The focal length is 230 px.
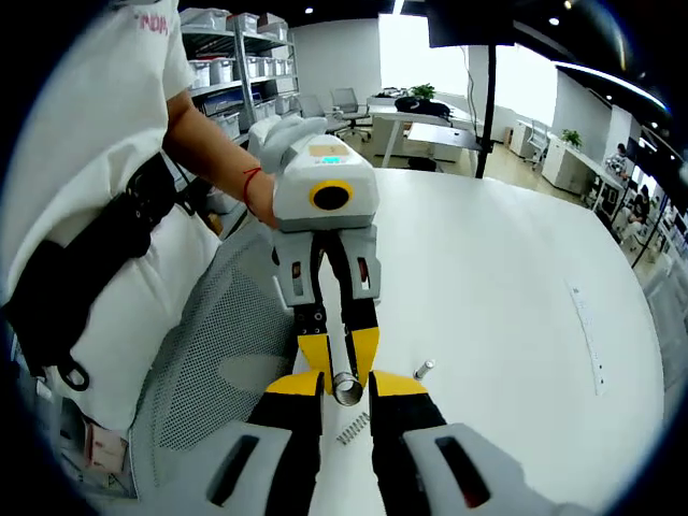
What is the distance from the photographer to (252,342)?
0.924ft

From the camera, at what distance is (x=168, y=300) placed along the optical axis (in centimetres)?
15.5

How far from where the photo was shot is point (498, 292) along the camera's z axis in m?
0.353

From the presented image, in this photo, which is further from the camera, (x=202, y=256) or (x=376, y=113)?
(x=376, y=113)

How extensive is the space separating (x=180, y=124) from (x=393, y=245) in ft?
1.415

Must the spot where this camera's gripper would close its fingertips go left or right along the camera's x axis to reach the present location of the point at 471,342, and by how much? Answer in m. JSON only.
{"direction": "right", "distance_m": 0.185}

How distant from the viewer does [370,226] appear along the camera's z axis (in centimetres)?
18.6

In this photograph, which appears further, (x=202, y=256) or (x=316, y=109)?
(x=316, y=109)

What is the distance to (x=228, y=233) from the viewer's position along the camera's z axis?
61.51 inches

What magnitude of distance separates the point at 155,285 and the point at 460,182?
78.8 centimetres

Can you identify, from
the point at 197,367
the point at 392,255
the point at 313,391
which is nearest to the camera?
the point at 313,391

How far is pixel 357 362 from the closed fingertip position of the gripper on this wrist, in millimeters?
25

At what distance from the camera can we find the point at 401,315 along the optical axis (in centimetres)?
34.3

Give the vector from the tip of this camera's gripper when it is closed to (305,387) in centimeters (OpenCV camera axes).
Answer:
(-2.1, -1.2, -4.3)

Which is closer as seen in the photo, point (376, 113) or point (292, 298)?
point (292, 298)

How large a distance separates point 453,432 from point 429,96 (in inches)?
124.41

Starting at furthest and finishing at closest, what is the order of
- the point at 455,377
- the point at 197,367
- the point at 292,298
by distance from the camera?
the point at 455,377 > the point at 197,367 > the point at 292,298

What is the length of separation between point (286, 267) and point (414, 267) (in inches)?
11.65

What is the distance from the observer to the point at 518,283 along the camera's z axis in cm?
36.2

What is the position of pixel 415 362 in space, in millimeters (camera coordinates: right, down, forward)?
(94, 135, 289)

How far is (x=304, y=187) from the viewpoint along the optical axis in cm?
13.2

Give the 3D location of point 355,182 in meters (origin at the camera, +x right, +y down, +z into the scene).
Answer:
(0.004, -0.052, 0.134)

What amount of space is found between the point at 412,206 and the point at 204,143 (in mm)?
477

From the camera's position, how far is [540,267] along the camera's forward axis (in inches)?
15.10

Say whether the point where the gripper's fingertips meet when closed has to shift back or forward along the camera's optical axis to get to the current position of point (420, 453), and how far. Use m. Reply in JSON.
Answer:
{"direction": "back", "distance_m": 0.085}

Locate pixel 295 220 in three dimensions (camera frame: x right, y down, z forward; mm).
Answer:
(-38, -33, 159)

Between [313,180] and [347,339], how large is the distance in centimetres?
11.3
